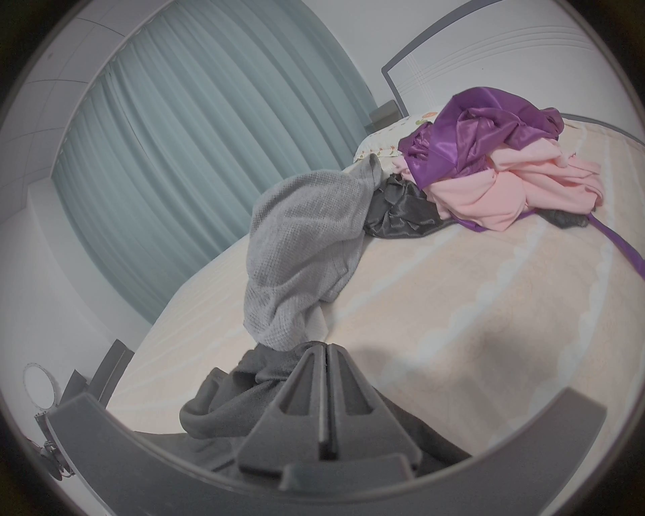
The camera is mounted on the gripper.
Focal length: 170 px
1. Measure the spot at pixel (367, 333) to the spot at pixel (225, 200), straight line. Measure in inches. Answer in JSON.
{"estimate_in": 55.2}
2. For this image, determine the depth of the spot at pixel (233, 313). Measure in inches. Answer in JSON.
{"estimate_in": 11.2}
3. is the spot at pixel (340, 309) behind the spot at pixel (202, 155) depth-wise
Answer in JSON.
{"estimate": false}
